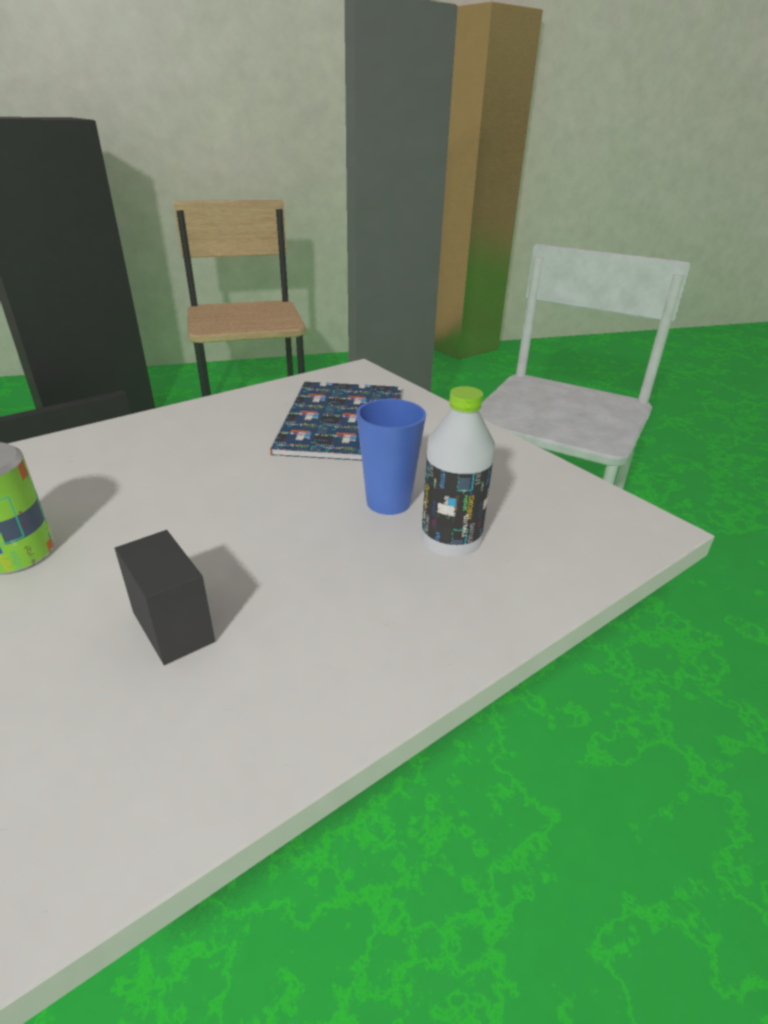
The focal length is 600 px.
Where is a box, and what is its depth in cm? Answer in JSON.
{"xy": [166, 595], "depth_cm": 46.2}
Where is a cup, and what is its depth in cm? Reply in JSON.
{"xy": [390, 452], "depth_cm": 62.8}
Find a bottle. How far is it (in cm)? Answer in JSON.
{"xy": [457, 477], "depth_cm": 56.9}
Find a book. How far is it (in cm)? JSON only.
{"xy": [327, 420], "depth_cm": 86.0}
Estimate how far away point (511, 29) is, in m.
2.605
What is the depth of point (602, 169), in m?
3.251
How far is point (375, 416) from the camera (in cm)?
67.2
